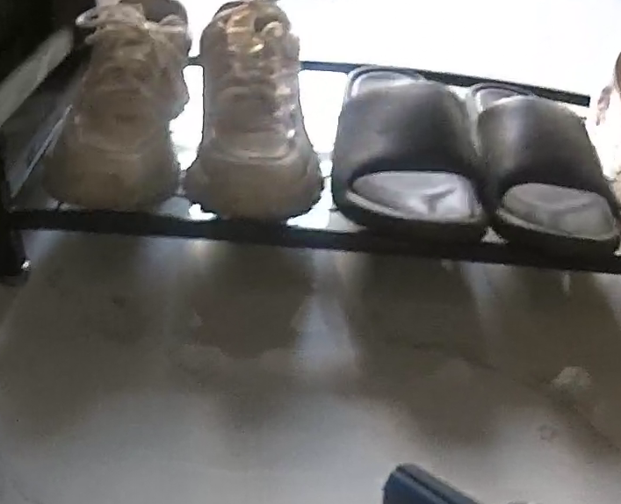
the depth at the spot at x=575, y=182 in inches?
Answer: 16.7
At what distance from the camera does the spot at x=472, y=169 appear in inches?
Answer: 16.8
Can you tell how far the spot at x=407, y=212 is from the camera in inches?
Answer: 15.6
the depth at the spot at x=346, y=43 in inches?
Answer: 34.6
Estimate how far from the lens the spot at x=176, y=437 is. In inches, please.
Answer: 12.5
